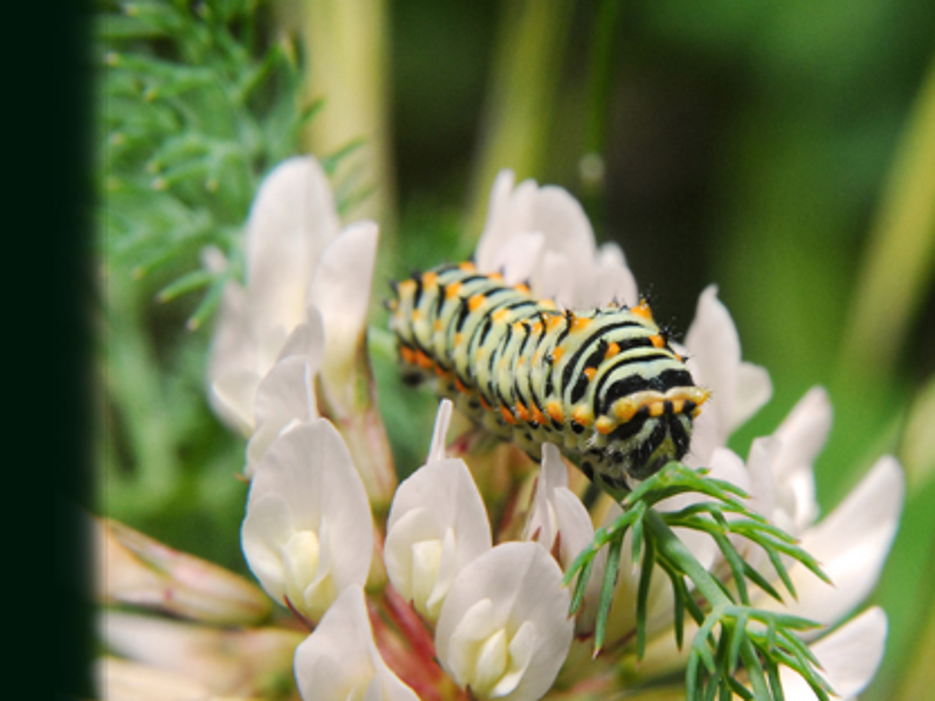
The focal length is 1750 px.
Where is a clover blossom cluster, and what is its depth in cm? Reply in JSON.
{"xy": [437, 576], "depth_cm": 4.9}
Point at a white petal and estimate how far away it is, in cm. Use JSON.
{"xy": [313, 511], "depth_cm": 4.9}
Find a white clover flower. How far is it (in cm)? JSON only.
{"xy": [291, 288], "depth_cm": 5.6}
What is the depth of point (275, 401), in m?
0.050
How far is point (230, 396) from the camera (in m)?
0.056
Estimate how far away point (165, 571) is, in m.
0.055
